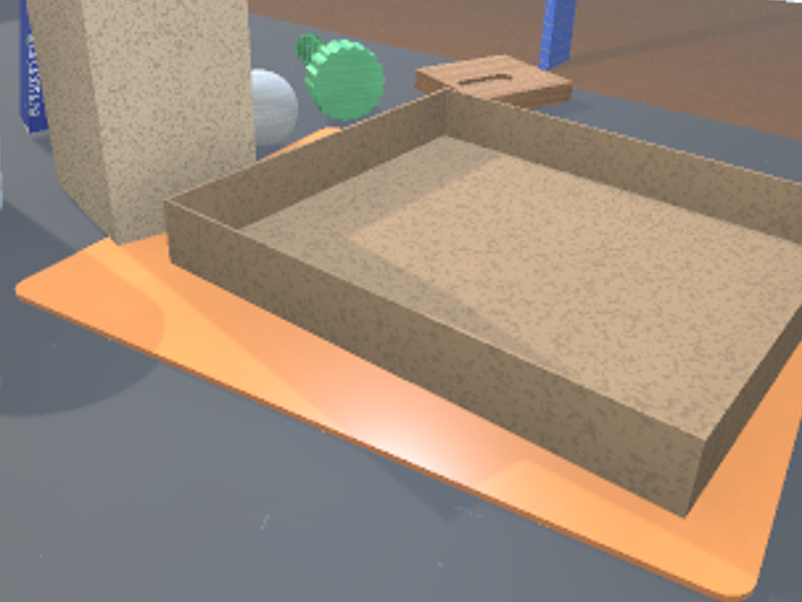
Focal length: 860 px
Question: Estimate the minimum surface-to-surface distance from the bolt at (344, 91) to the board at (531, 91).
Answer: 0.049 m

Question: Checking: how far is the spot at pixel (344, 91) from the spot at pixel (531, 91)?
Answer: 0.127 m

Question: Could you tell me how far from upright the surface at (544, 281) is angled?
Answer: 90 deg

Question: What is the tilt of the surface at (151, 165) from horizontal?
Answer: 90 deg

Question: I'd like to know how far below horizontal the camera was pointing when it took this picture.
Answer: 32 deg

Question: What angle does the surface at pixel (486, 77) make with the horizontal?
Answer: 0 deg

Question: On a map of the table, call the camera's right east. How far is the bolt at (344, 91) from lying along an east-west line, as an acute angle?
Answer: 68 deg

